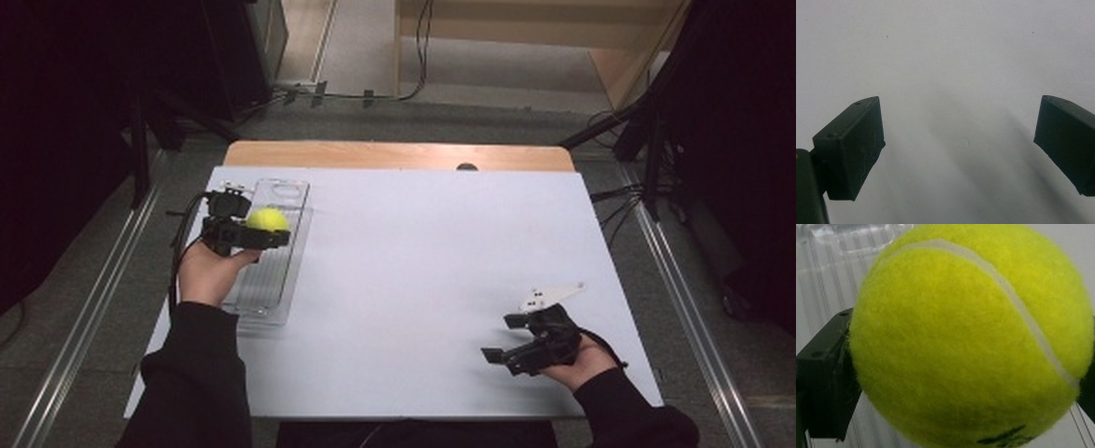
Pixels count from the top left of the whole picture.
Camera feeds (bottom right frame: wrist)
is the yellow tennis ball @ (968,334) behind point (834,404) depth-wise nope
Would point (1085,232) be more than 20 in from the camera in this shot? nope
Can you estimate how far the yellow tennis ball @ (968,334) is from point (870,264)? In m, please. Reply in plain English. The distance separating point (870,264) and the yellow tennis ball @ (968,334) is roughly 0.172 m.
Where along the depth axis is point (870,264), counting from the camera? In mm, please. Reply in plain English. From the viewpoint of this photo, point (870,264) is 199 mm away.
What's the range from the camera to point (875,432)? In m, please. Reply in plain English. Point (875,432) is at a depth of 0.173 m.
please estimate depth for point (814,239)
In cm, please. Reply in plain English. The depth of point (814,239) is 19.5 cm.
